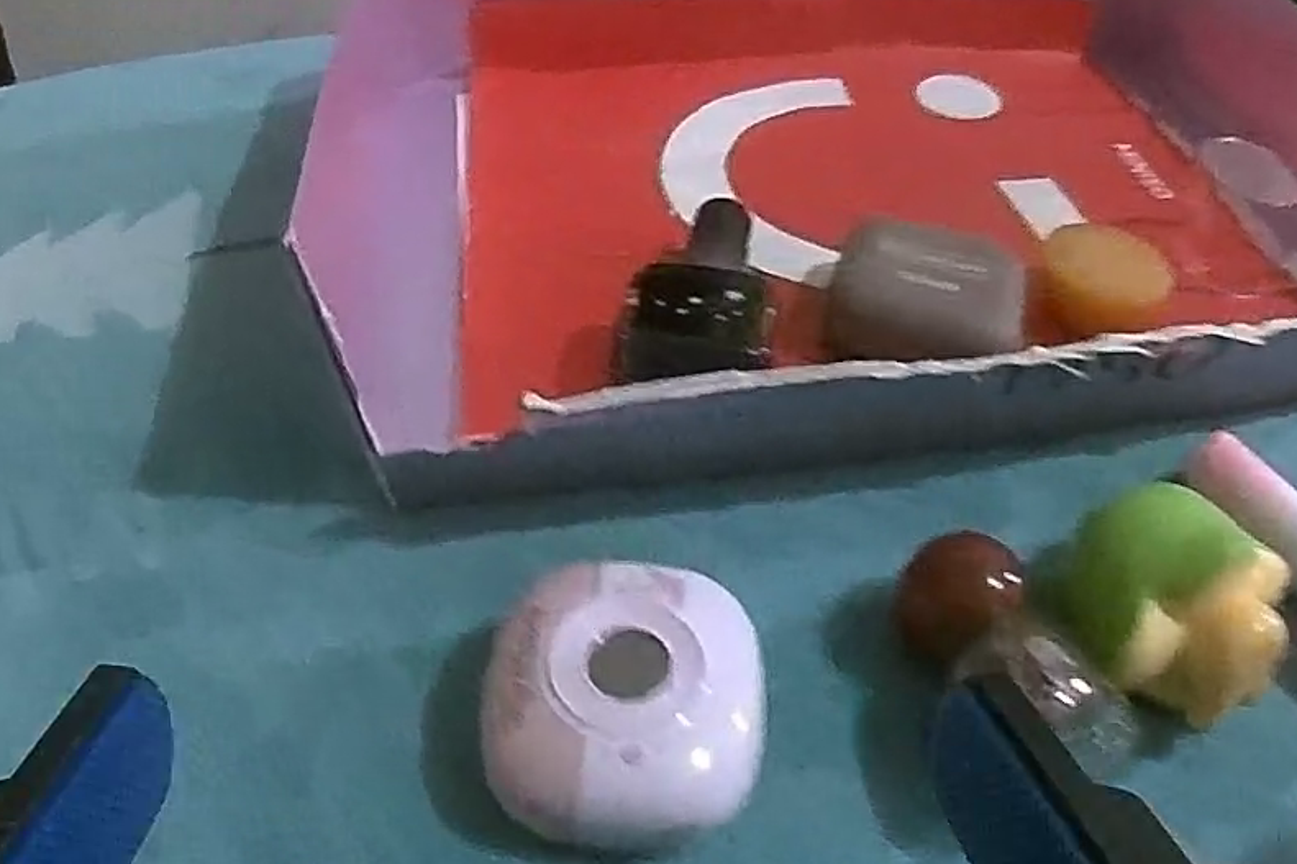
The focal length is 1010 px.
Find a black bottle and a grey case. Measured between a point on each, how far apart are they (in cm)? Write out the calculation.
Black bottle: pixel (704, 309), depth ~ 21.8 cm
Grey case: pixel (925, 292), depth ~ 22.6 cm
Difference across the image ~ 5.5 cm
Depth difference = 22.6 - 21.8 = 0.8 cm
Total distance = sqrt(difference across the image**2 + depth difference**2) = sqrt(5.5**2 + 0.8**2) = 5.6 cm
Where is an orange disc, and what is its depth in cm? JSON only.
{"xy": [1105, 276], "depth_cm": 23.5}
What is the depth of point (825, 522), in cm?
20.5
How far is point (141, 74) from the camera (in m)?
0.411
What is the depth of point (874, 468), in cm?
21.4
